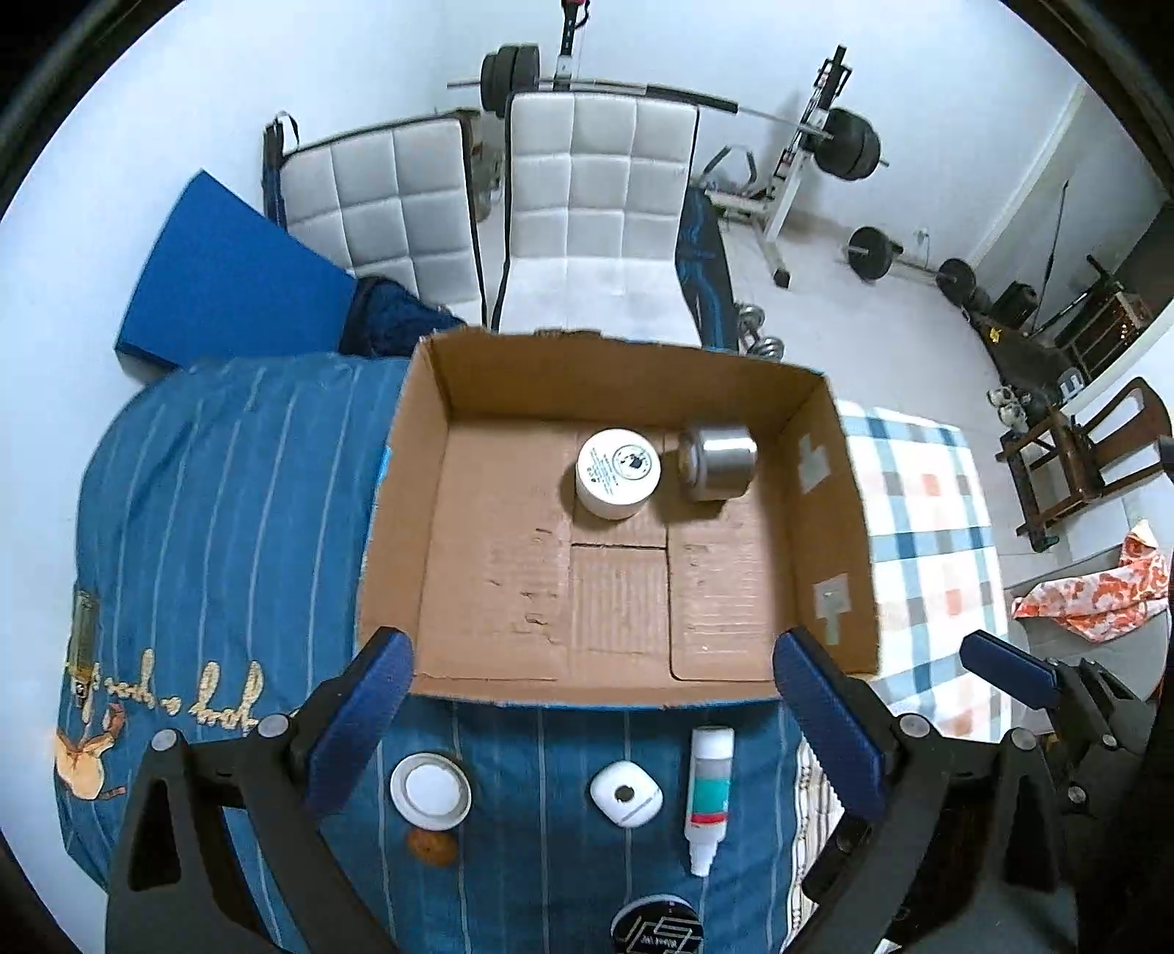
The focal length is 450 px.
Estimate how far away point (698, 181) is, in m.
1.64
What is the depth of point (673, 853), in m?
0.28
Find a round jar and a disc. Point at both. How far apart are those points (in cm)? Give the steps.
Round jar: pixel (618, 474), depth ~ 36.0 cm
Disc: pixel (431, 791), depth ~ 27.2 cm
Gap in the image plane ~ 27.9 cm
Depth gap = 36.0 - 27.2 = 8.8 cm
Total distance = sqrt(gap in the image plane**2 + depth gap**2) = sqrt(27.9**2 + 8.8**2) = 29.3 cm
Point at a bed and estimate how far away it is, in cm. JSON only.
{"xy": [220, 514], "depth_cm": 33.2}
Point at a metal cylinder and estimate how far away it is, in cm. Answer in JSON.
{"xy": [718, 456], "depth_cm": 34.2}
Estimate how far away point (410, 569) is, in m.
0.31
